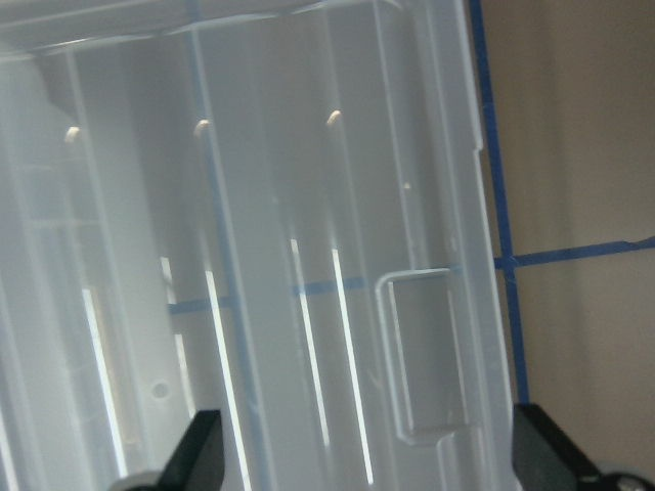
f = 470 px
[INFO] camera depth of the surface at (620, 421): 0.42 metres.
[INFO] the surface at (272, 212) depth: 0.41 metres.
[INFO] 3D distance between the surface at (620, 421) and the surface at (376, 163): 0.32 metres.
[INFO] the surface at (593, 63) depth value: 0.40 metres.
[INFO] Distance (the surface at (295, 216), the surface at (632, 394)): 0.34 metres.
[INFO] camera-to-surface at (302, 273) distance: 0.41 metres.
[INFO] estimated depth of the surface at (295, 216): 0.41 metres.
